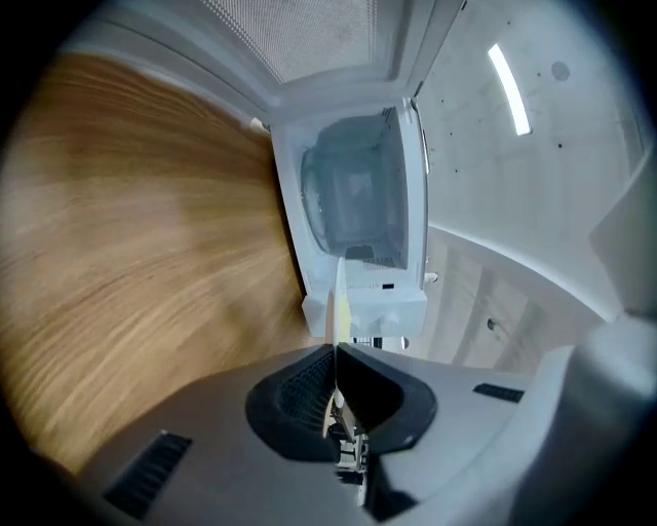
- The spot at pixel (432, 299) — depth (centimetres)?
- approx. 498.3 cm
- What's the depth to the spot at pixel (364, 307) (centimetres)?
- approx. 29.2 cm
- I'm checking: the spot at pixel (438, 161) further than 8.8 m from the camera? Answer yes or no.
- no
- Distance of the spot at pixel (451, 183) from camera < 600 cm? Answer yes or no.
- yes
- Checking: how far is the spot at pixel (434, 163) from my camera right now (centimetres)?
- approx. 386.7 cm
